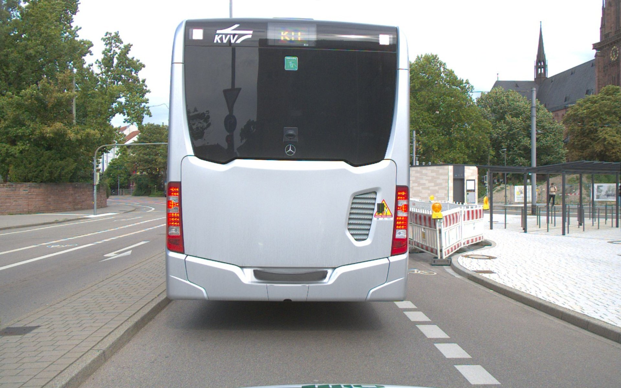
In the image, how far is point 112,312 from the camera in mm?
6094

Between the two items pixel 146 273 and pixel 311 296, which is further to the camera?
pixel 146 273

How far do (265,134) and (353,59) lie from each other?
1.13 m

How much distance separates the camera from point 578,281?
28.7 ft

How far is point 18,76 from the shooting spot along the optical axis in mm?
45697

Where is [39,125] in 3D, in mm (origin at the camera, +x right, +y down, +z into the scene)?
(-22866, -5129, 43193)

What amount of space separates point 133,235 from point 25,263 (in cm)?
755

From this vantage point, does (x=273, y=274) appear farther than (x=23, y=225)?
No

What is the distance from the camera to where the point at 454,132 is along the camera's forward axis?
74.7 metres

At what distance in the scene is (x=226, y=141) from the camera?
514cm

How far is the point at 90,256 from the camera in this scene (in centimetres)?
1297

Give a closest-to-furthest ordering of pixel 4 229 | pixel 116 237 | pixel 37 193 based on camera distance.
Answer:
1. pixel 116 237
2. pixel 4 229
3. pixel 37 193

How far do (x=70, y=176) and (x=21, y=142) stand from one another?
24.1 feet

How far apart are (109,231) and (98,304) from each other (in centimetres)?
1792

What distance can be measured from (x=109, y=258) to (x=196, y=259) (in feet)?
27.1

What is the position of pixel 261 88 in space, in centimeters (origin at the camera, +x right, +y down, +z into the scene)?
(-53, -96, 514)

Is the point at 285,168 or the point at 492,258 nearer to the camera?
the point at 285,168

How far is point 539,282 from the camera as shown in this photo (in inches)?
336

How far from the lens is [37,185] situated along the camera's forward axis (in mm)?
41075

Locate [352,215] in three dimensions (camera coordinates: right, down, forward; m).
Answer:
(0.36, 0.23, 5.22)

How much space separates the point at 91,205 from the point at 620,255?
46.2m

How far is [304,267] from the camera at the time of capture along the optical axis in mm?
5193

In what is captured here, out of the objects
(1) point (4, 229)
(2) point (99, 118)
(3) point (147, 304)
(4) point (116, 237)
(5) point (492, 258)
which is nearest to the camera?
(3) point (147, 304)
